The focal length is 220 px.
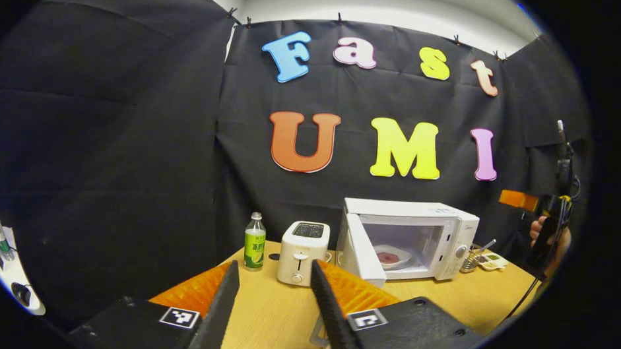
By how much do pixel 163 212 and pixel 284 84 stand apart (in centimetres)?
84.8

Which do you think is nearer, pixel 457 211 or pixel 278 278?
pixel 278 278

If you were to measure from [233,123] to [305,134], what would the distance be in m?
0.352

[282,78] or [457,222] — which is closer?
[457,222]

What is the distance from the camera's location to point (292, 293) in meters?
0.460

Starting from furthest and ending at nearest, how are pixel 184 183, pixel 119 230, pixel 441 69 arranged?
pixel 441 69 > pixel 184 183 > pixel 119 230

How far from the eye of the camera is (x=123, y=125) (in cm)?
48.1

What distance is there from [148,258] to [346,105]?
3.701 ft

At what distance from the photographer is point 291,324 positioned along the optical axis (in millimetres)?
333

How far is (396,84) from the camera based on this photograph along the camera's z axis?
0.893 metres

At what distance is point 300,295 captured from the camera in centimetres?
45.3

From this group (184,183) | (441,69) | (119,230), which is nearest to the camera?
(119,230)

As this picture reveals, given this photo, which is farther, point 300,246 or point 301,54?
point 301,54

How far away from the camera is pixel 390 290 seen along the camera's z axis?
0.474 metres

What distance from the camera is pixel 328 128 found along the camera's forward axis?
909 mm

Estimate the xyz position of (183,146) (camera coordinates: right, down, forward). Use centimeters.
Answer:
(-50.9, -12.7, 73.6)

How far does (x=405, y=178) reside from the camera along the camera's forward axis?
34.53 inches

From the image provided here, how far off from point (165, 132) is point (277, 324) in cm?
79.3

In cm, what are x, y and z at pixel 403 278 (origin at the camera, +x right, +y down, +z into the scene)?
(29.4, 35.3, 52.6)

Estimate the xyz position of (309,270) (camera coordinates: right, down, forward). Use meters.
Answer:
(0.003, 0.275, 0.486)

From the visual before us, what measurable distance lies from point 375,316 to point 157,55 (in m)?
0.978

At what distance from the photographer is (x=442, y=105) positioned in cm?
87.3

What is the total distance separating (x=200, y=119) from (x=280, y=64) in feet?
1.649
